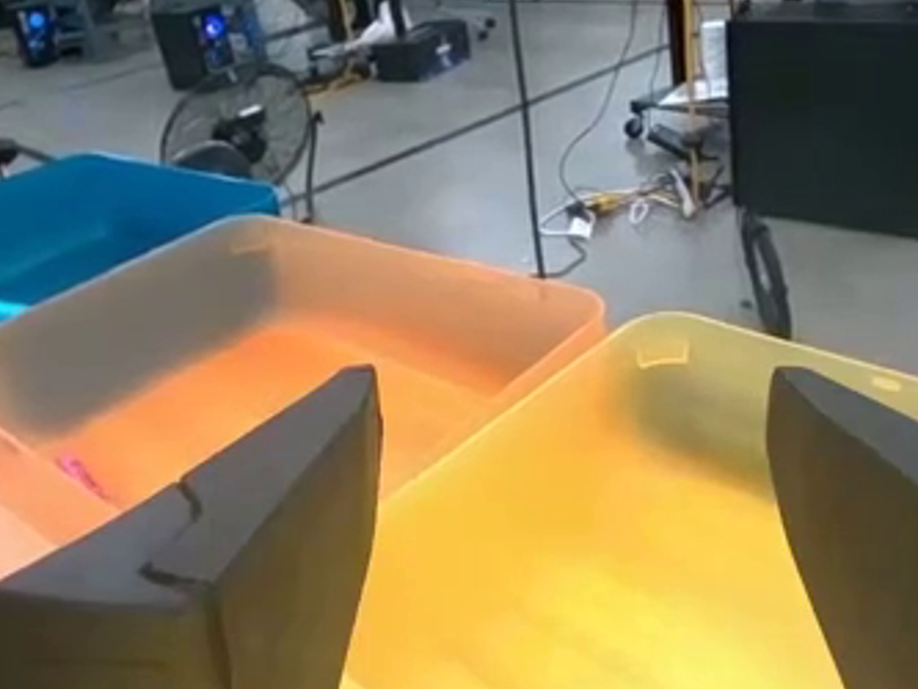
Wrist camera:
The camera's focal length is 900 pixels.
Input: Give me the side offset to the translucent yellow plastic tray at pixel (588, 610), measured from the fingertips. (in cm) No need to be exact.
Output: 2 cm to the right
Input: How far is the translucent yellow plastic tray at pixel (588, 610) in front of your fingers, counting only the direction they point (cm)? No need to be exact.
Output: roughly 14 cm
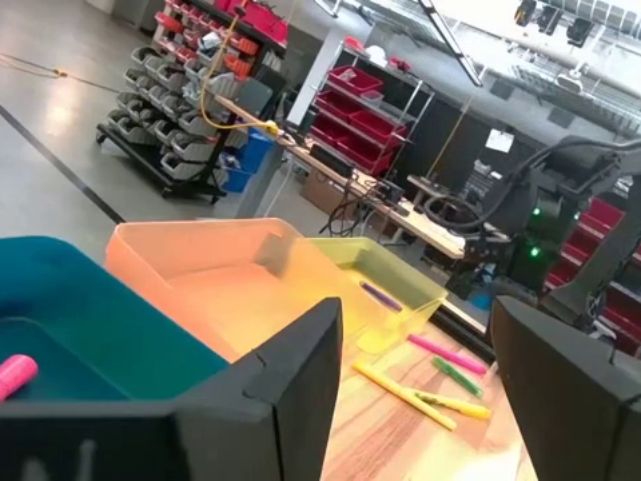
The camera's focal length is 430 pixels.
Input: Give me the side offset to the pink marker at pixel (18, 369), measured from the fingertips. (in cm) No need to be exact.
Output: 23 cm to the left
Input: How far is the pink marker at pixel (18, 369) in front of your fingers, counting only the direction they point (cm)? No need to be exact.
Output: roughly 12 cm
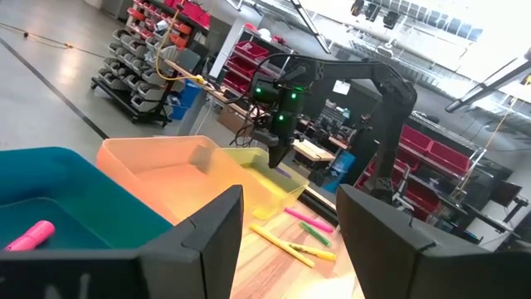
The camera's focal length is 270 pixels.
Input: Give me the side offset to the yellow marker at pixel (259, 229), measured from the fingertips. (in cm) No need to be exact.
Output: 3 cm to the left
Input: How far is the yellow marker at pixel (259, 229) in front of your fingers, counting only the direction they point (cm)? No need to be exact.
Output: roughly 33 cm
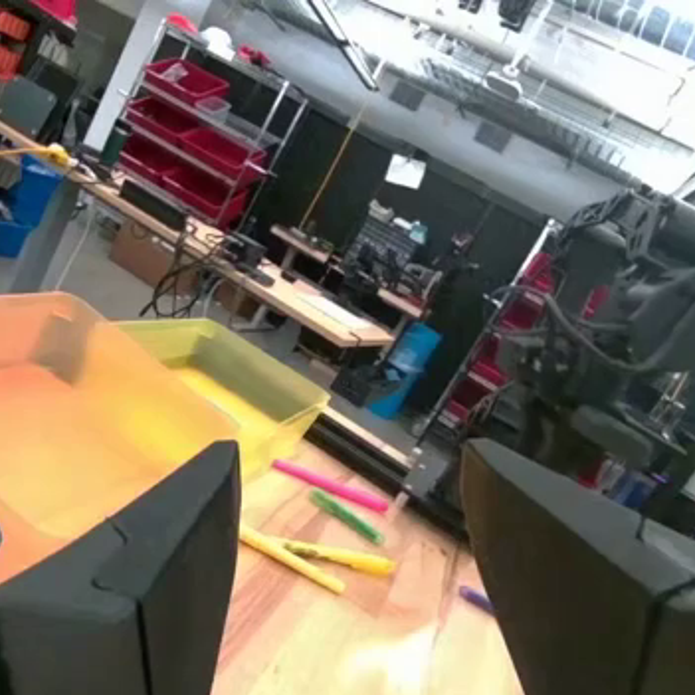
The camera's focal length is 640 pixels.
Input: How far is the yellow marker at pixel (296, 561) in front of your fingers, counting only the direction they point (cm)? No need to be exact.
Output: roughly 32 cm
